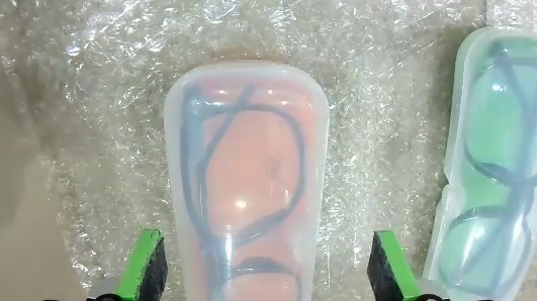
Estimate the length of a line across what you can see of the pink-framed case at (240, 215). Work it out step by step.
Real span ≈ 6.8 cm
Edges: (175, 215), (320, 215)
Span in the image = 320 - 175 = 145 px
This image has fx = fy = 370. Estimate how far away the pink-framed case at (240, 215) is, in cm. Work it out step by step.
Distance from the camera = focal length * real span / span in the image = 370 * 6.8 / 145 = 17.4 cm
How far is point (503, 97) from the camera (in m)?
0.135
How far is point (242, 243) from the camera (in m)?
0.167
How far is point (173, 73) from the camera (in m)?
0.148
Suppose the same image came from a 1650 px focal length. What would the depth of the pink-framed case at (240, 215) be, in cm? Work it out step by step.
Distance from the camera = focal length * real span / span in the image = 1650 * 6.8 / 145 = 77.4 cm
